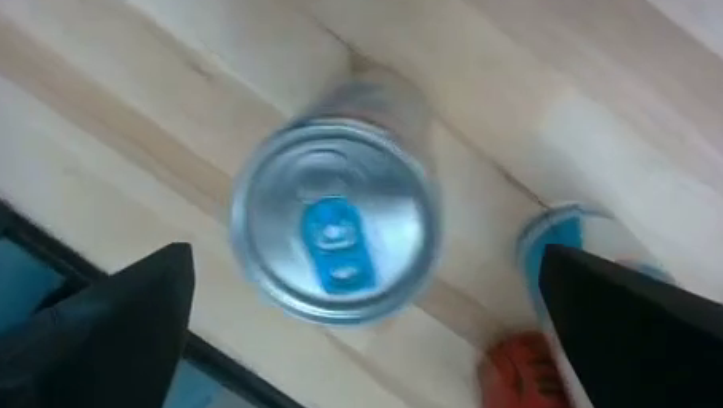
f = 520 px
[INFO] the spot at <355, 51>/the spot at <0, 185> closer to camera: the spot at <355, 51>
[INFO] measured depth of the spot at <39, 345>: 63 mm
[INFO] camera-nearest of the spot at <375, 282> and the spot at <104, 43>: the spot at <375, 282>
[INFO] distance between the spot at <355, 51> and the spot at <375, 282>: 142 mm
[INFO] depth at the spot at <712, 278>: 261 mm
